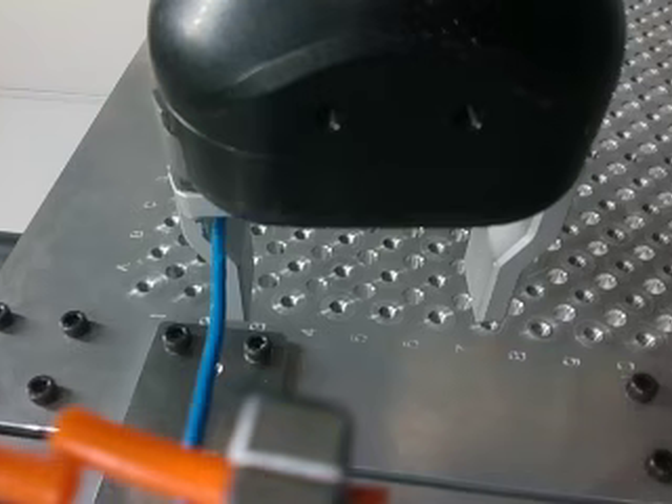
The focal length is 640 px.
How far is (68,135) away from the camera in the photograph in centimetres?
145.3

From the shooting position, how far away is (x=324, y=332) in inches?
9.93

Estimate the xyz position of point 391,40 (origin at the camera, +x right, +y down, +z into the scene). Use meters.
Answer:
(0.006, -0.023, 0.069)

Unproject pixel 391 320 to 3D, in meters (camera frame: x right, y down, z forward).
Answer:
(0.022, 0.028, 0.258)

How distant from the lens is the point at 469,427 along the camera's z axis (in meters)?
0.226

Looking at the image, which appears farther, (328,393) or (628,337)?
(628,337)

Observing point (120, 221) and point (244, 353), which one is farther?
point (120, 221)

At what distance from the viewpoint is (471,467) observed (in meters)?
0.215

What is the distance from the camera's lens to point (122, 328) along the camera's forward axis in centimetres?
25.0

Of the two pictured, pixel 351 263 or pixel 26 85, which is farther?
pixel 26 85

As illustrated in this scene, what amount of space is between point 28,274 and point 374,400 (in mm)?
156

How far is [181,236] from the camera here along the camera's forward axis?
0.290 meters

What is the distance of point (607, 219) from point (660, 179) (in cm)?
4.6

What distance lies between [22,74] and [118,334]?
148.8 cm

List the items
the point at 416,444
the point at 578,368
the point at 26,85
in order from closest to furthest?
the point at 416,444 → the point at 578,368 → the point at 26,85

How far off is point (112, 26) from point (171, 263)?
1.284 m

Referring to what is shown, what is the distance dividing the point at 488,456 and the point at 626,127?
0.728 feet

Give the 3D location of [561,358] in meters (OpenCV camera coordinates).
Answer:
(0.086, 0.041, 0.248)

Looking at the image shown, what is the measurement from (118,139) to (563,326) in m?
0.238

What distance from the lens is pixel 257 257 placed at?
0.280 m

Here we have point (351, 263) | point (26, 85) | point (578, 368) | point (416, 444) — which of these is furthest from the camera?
point (26, 85)

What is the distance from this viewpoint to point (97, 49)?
4.693 feet

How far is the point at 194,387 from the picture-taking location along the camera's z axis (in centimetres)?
22.7
